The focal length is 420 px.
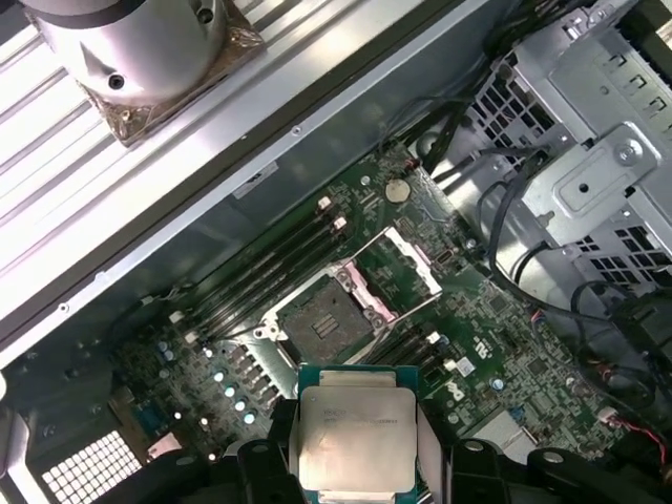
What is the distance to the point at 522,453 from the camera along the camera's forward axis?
0.318 m

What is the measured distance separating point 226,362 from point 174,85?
9.40 inches

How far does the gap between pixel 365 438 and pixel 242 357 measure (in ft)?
0.662

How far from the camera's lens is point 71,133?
381 millimetres

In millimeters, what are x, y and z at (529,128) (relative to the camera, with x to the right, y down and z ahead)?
(141, -92, 298)

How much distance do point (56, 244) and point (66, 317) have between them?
22.2 cm

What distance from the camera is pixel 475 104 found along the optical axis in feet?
1.103

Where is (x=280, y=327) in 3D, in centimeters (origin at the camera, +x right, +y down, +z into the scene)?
(-4.2, 5.6, 33.5)

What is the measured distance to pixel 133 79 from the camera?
34.0 cm

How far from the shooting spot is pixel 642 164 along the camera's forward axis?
0.261 meters

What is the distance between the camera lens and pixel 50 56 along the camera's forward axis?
38.9 cm

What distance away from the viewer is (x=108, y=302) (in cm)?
25.1

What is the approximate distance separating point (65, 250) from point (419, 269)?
1.027ft

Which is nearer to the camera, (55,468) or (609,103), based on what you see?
(55,468)

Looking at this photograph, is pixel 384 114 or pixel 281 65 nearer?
pixel 384 114

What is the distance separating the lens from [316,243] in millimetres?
339

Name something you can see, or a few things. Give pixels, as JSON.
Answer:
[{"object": "cpu cover", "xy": [406, 263]}]

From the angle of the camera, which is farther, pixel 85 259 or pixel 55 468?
pixel 55 468
